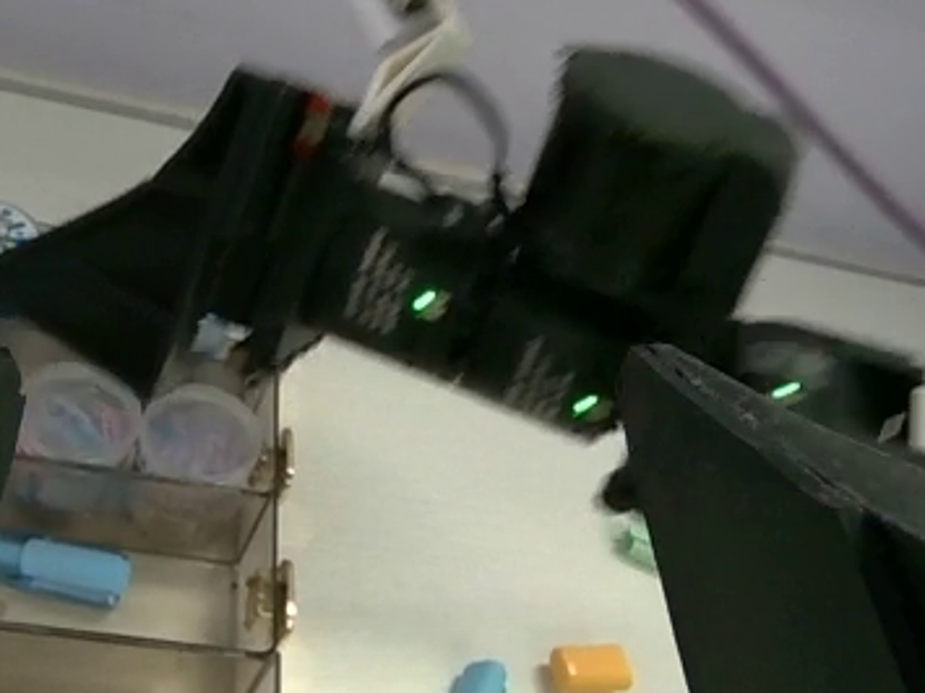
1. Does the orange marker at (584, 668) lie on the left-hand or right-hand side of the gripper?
right
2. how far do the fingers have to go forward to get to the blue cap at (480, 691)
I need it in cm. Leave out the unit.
5.9
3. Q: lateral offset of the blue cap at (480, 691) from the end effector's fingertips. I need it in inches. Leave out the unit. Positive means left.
-2.6
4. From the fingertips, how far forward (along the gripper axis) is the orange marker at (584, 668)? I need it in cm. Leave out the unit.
7.6
